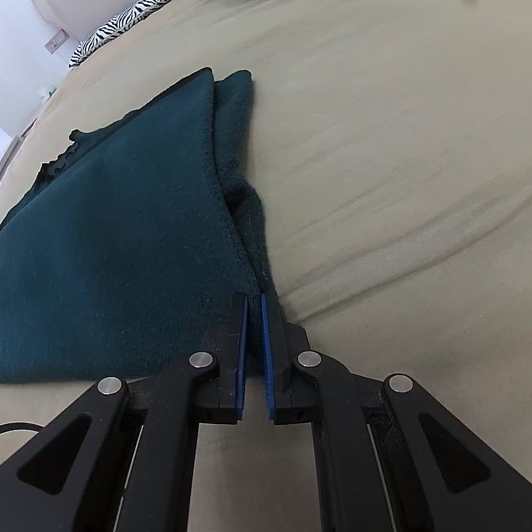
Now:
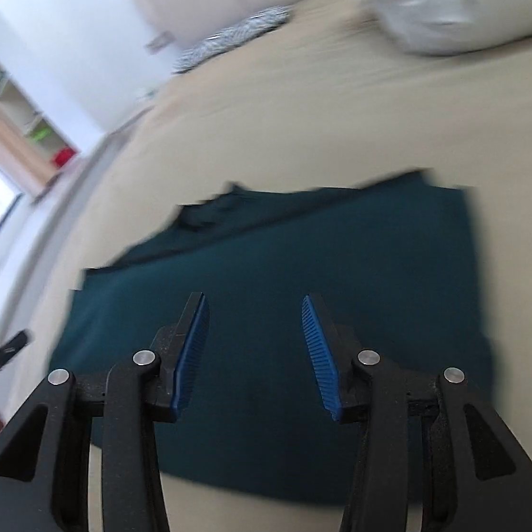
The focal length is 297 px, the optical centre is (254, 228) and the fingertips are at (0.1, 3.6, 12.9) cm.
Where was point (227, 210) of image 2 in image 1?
[70, 154]
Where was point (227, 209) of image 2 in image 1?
[70, 153]
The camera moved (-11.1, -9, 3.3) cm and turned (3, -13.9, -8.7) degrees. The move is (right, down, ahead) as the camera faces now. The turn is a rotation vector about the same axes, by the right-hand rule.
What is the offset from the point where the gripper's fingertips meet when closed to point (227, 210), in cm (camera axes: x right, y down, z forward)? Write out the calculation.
In image 1: (70, 154)
Lens distortion: too large to triangulate
Depth by eye ≈ 36.8 cm
Right of the camera = (x - centre x) * depth / focal length = (227 - 254) * 36.8 / 297 = -3.3 cm
Down from the camera = (y - centre y) * depth / focal length = (210 - 228) * 36.8 / 297 = -2.2 cm
From the fingertips = (right, down, depth) - fingertips = (-3.3, -2.2, 36.8) - (0.1, 3.6, 12.9) = (-3.4, -5.8, 23.9) cm
Between the fingers? no
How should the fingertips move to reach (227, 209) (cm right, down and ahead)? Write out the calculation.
In image 1: (70, 153)
Lens distortion: too large to triangulate
Depth by eye ≈ 36.8 cm
Right of the camera = (x - centre x) * depth / focal length = (227 - 254) * 36.8 / 297 = -3.3 cm
Down from the camera = (y - centre y) * depth / focal length = (209 - 228) * 36.8 / 297 = -2.4 cm
From the fingertips = (right, down, depth) - fingertips = (-3.3, -2.4, 36.8) - (0.1, 3.6, 12.9) = (-3.4, -6.0, 23.9) cm
Between the fingers? no
